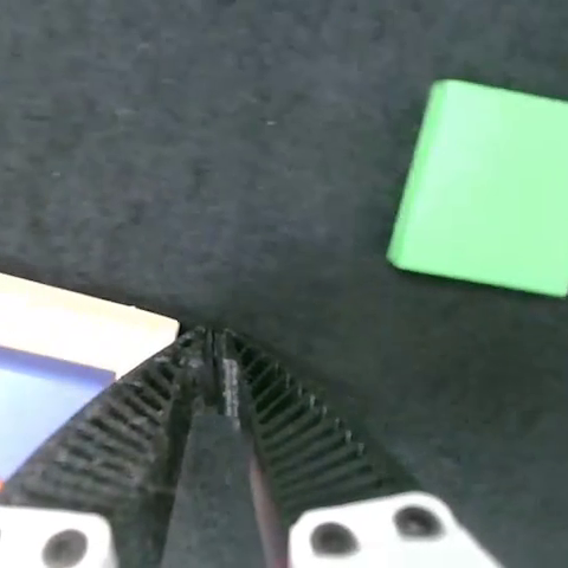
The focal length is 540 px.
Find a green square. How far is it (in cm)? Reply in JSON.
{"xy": [502, 191], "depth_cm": 10.2}
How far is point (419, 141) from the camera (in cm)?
10.9
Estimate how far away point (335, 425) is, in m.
0.097
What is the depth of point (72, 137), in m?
0.109
